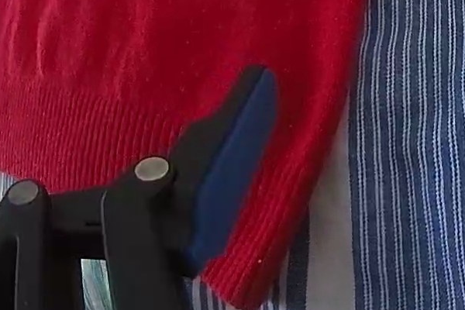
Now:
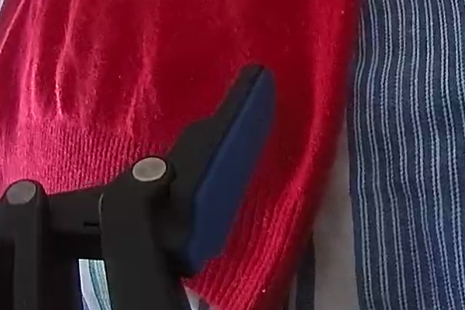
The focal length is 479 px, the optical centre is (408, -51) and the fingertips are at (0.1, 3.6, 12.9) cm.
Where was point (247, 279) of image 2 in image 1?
[240, 248]
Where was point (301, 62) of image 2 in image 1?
[306, 30]
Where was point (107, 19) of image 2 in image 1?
out of view
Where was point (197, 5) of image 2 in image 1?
out of view
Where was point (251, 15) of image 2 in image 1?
out of view
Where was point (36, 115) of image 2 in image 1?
[13, 74]
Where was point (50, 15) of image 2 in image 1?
out of view
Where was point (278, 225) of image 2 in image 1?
[276, 194]
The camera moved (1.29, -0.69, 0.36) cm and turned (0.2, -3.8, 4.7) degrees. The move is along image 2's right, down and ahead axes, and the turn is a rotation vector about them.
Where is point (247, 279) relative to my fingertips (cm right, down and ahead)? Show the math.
Match in image 1: (240, 248)
Lens distortion: too large to triangulate
Depth by eye: about 10.8 cm
Right of the camera: about -4.6 cm
Down from the camera: about 9.5 cm
From the fingertips = (right, down, depth) - fingertips = (-4.6, 9.5, 10.8) - (0.1, 3.6, 12.9) = (-4.7, 5.9, -2.1) cm
Is that point where the fingertips would close? no
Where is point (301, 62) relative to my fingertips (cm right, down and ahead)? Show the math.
Match in image 1: (306, 30)
Lens distortion: small
With the camera's turn undone = (306, 30) rotated by (-0.2, 3.8, -4.7) degrees = (346, 38)
Shift in x = 346 - 301 = 45 px
Pixels from centre = 346 - 408 = -62 px
Depth = (focal length * move right - pixels from centre * move ahead) / shift = (479 * 1.29 - (-62) * 0.36) / 45 = (617.91 - (-22.32)) / 45 = 640.23 / 45 = 14.2 cm
Right of the camera: about -3.3 cm
Down from the camera: about 3.5 cm
From the fingertips = (right, down, depth) - fingertips = (-3.3, 3.5, 14.2) - (0.1, 3.6, 12.9) = (-3.4, -0.1, 1.3) cm
Is that point where the fingertips would close? maybe
